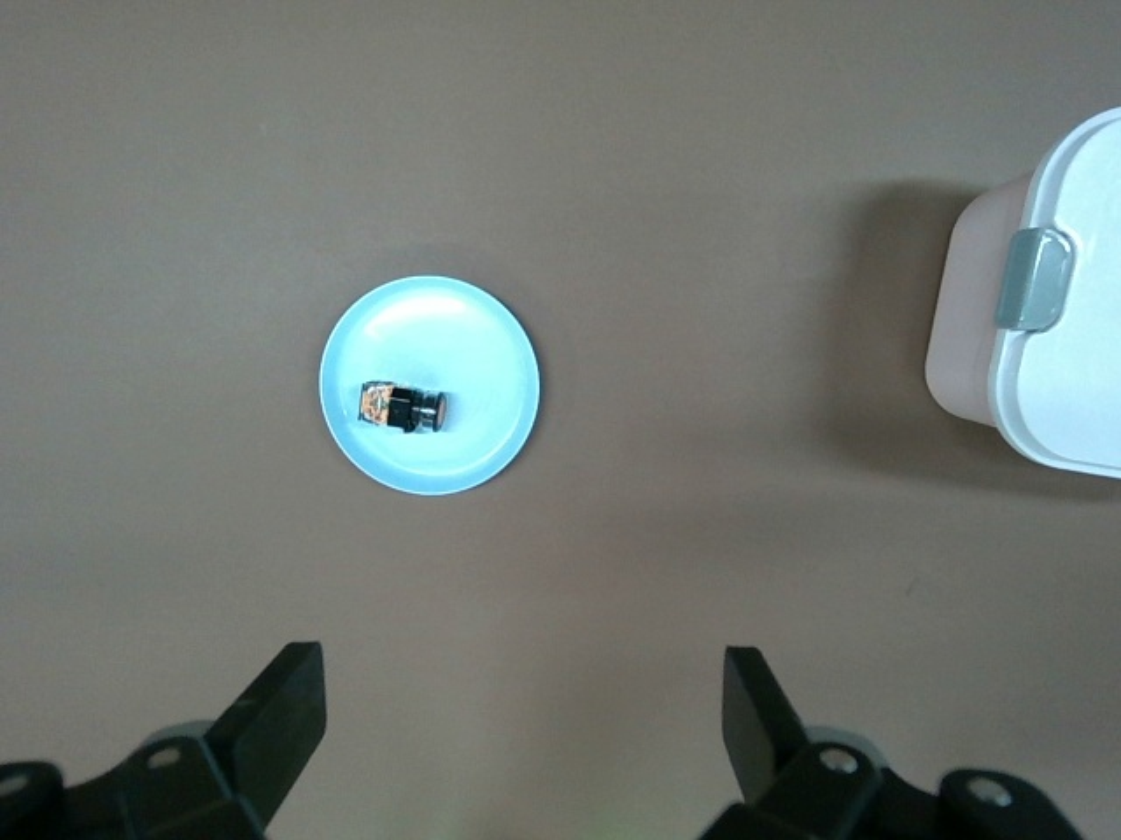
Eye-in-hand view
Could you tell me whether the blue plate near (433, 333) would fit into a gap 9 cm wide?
no

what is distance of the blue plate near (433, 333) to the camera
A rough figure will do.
58 cm

